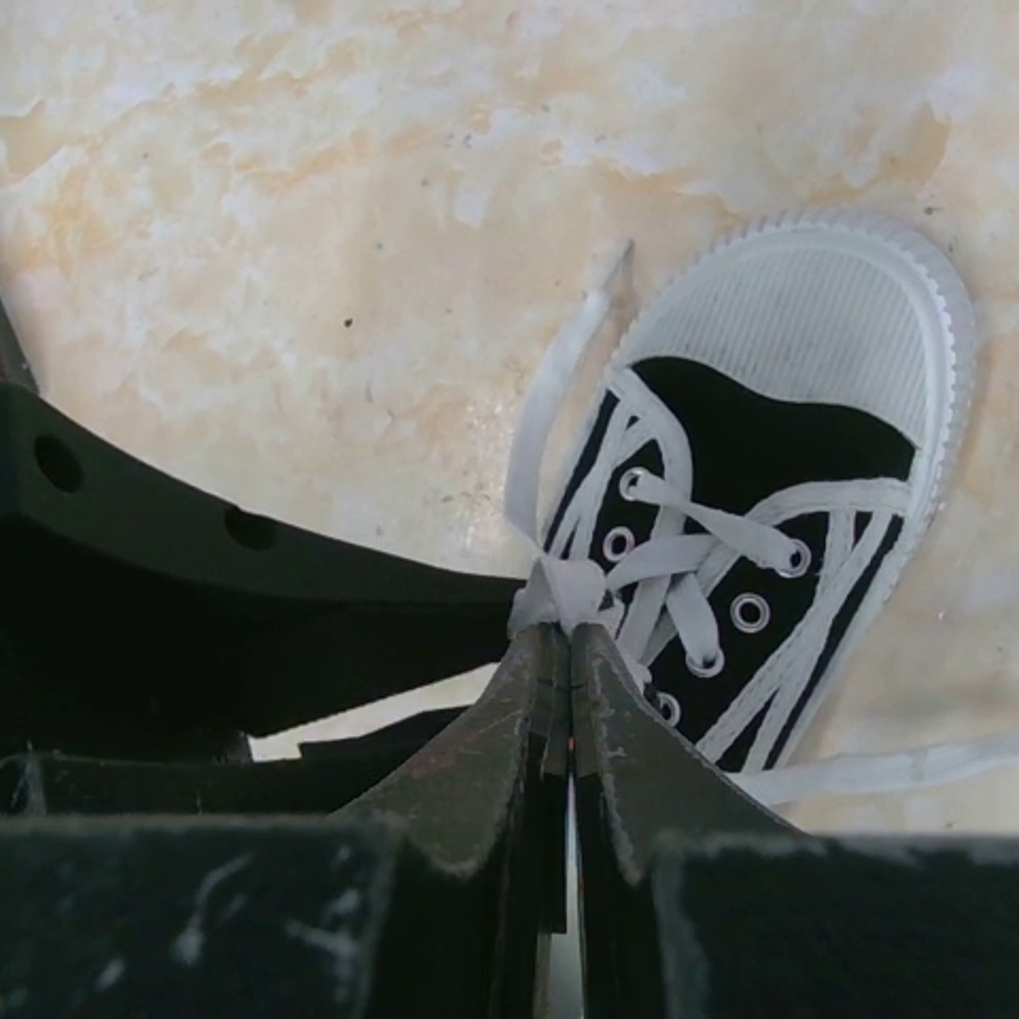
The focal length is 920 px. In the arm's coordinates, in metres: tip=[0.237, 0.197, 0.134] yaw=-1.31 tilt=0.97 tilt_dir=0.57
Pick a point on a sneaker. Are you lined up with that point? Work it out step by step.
Sneaker: pixel (746, 508)
Going straight down, the gripper lands at: (685, 617)
Gap right in the image ≈ 0.011 m
Gap up in the image ≈ 0.025 m
Image right, in the arm's axes = (cos(yaw), sin(yaw)) = (cos(-1.31), sin(-1.31)) = (0.258, -0.966)
Image up, in the arm's axes = (-sin(yaw), cos(yaw)) = (0.966, 0.258)
Move = gap right * image right + gap up * image up = 0.011 * (0.258, -0.966) + 0.025 * (0.966, 0.258) = (0.027, -0.004) m
Target = tip + move = (0.237, 0.197) + (0.027, -0.004) = (0.264, 0.193) m
Length of the move = sqrt(0.027^2 + (-0.004)^2) = 0.027 m
Lined up (within 0.02 m)? 0.027 >= 0.02, so no
